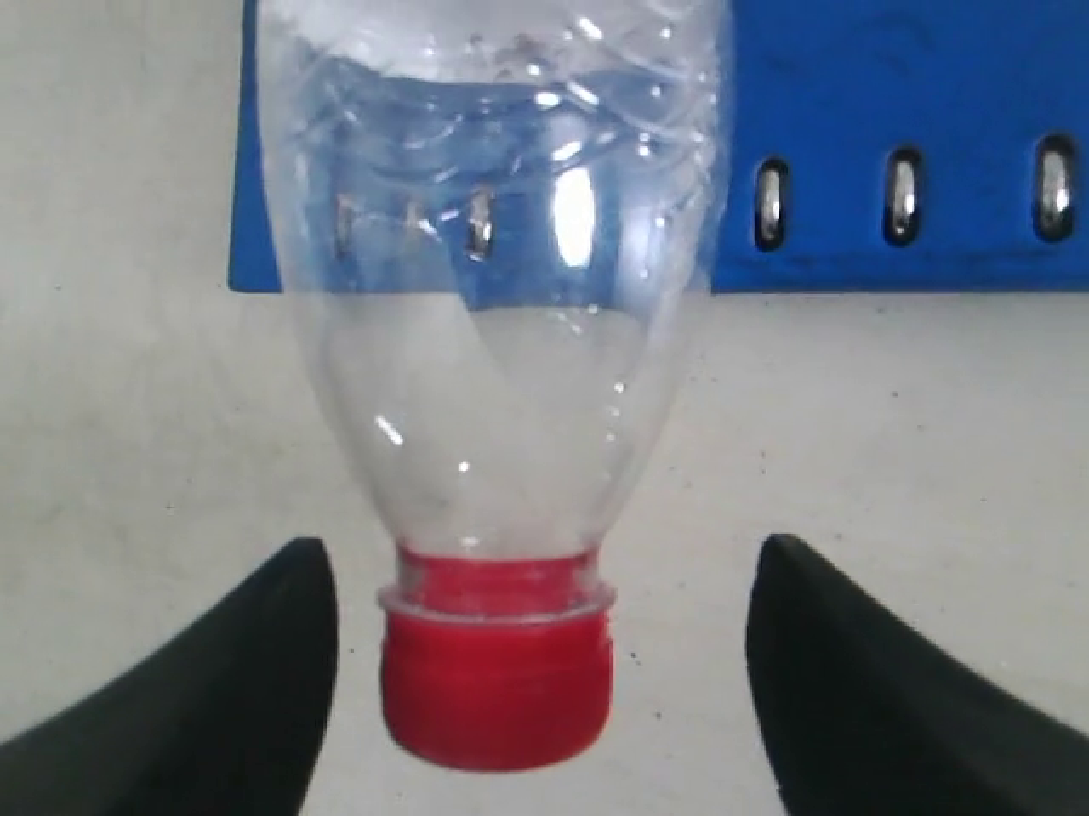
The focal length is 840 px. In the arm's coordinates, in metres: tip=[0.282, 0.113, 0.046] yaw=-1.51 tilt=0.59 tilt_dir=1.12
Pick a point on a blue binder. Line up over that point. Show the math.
Blue binder: pixel (965, 84)
Spot straight below the gripper: (538, 597)
Gap right in the image ≈ 0.049 m
Gap up in the image ≈ 0.075 m
Image right, in the arm's axes = (cos(yaw), sin(yaw)) = (cos(-1.51), sin(-1.51)) = (0.061, -0.998)
Image up, in the arm's axes = (-sin(yaw), cos(yaw)) = (0.998, 0.061)
Move = gap right × image right + gap up × image up = 0.049 × (0.061, -0.998) + 0.075 × (0.998, 0.061) = (0.078, -0.044) m
Target = tip + move = (0.282, 0.113) + (0.078, -0.044) = (0.360, 0.069) m
Length of the move = √(0.078² + (-0.044)²) = 0.090 m
Lined up already (within 0.02 m)? 0.090 ≥ 0.02, so no
